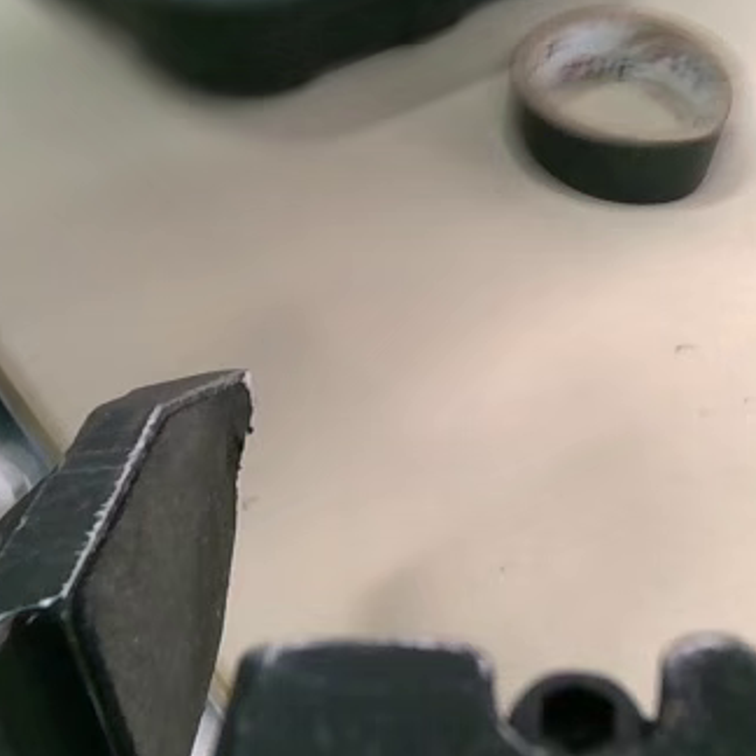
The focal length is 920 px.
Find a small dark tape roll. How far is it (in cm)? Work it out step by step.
Pixel: (640, 164)
Endpoints: (513, 69), (719, 138)
Span in pixels = sqrt((719 - 513)^2 + (138 - 69)^2) = 217 px
Real span ≈ 4.9 cm
Depth = focal length * real span / span in pixels = 920 * 4.9 / 217 = 20.8 cm
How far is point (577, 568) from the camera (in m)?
0.147
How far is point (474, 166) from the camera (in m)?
0.207
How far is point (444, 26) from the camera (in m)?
0.230
